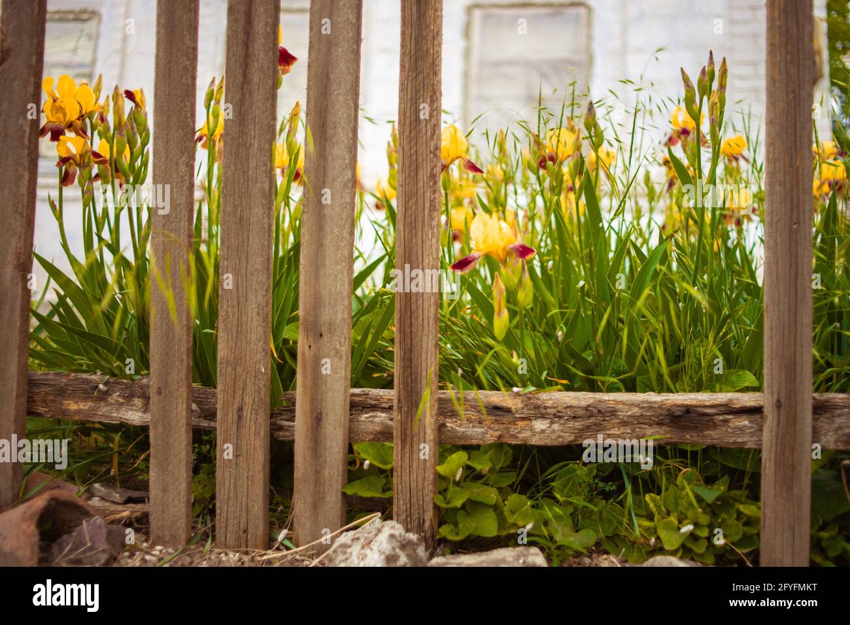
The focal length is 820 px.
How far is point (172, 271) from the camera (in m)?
1.037
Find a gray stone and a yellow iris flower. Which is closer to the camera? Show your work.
Gray stone: at (495, 557), depth ≈ 95.9 cm
Yellow iris flower: at (65, 106), depth ≈ 115.2 cm
Comparison: 95.9 < 115.2
Closer to the camera: gray stone
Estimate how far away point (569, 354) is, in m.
1.097
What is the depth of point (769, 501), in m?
0.955
